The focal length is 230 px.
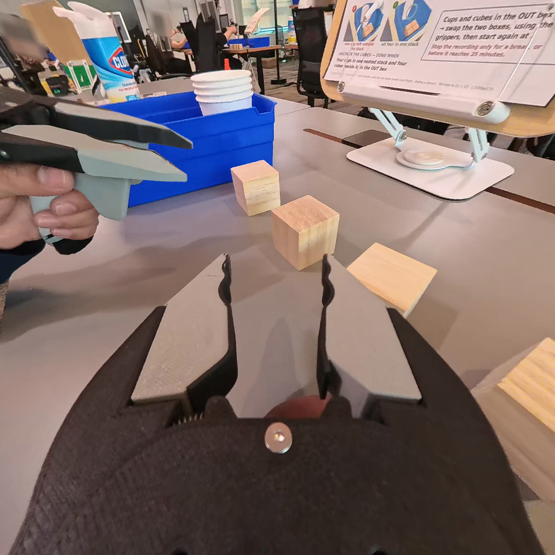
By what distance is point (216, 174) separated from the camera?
384mm

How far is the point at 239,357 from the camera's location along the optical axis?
0.189 meters

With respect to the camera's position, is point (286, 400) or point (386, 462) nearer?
point (386, 462)

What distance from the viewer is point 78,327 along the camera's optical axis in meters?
0.219

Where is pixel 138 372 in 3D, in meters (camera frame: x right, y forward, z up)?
(-0.040, 0.067, -0.027)

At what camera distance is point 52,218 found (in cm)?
19.4

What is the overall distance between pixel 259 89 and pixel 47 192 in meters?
4.574

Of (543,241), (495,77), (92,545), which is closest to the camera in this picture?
(92,545)

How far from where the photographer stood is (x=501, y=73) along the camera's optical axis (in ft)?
0.731

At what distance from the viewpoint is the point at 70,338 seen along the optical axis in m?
0.211

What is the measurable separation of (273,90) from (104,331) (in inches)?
233.37

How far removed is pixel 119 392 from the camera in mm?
62

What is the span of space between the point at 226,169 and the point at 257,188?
115mm

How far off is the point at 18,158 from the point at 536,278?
1.369 feet

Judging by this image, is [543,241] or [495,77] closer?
[495,77]

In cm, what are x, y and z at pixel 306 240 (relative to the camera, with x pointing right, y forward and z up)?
(2.8, 22.6, 3.6)

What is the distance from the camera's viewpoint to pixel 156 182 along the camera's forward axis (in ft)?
1.167

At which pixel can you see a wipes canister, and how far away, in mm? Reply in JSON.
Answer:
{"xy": [105, 57], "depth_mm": 566}
